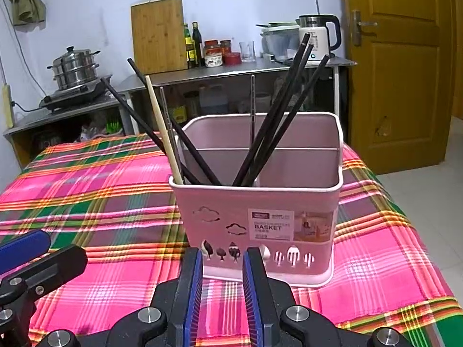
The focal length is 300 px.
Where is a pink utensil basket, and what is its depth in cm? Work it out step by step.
Position in the image: (261, 226)
Edges: (176, 199), (338, 199)
Size in the image = 338 - 176 = 162 px
Real size ~ 13.5 cm
Distance from the camera = focal length * real size / size in the image = 300 * 13.5 / 162 = 25.0 cm
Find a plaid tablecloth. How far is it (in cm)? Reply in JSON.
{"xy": [106, 206], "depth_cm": 43.6}
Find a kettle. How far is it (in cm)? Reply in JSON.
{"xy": [319, 33], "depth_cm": 117.2}
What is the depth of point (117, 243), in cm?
36.0
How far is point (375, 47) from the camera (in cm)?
128.1
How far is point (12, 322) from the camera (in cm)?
8.5
